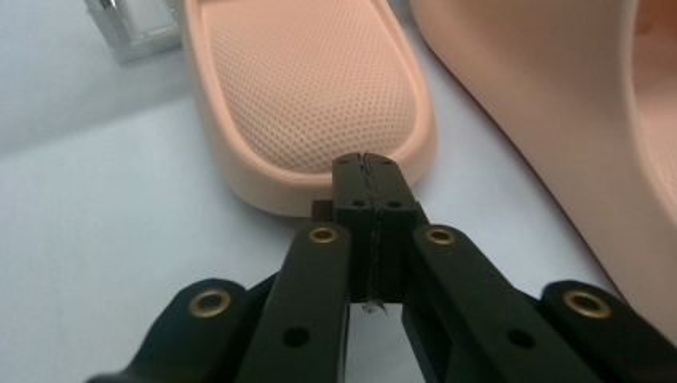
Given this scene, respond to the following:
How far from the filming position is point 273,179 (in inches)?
4.02

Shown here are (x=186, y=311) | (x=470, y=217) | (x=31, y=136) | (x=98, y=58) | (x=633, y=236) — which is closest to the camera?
(x=186, y=311)

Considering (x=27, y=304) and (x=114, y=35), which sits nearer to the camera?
(x=27, y=304)

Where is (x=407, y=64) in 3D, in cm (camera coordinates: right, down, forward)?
(2.8, -5.2, 14.1)

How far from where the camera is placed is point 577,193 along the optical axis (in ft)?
0.389

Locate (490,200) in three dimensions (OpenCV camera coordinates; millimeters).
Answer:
(59, 3, 134)

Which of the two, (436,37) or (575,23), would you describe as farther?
(436,37)

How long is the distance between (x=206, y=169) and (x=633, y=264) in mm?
152

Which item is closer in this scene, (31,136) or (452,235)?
(452,235)

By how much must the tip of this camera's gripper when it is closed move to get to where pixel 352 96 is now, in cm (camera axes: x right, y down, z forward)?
(0.0, -2.8, 1.1)

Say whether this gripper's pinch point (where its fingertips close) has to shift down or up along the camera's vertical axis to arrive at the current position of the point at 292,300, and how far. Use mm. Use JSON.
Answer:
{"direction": "down", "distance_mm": 23}

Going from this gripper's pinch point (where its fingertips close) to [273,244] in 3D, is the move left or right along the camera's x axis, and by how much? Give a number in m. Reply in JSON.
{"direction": "left", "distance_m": 0.028}

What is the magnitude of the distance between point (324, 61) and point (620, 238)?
0.115m

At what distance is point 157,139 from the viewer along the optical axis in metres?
0.151

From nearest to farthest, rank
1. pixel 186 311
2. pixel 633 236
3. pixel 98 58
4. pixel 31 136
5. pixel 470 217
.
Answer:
pixel 186 311 → pixel 633 236 → pixel 470 217 → pixel 31 136 → pixel 98 58

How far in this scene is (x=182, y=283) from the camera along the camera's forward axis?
0.117 m

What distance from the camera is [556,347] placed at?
49 millimetres

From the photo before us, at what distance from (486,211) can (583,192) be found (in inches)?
1.24

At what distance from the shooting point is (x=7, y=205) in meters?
0.134

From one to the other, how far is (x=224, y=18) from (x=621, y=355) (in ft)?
0.537

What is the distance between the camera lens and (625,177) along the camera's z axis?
0.103 meters

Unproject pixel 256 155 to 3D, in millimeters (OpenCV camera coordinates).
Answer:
(-25, -11, 105)

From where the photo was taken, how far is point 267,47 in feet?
0.439

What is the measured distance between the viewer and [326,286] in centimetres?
6.2

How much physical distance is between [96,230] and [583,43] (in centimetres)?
17.7

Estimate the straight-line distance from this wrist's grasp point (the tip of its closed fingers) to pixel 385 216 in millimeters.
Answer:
29

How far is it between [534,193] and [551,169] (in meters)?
0.012
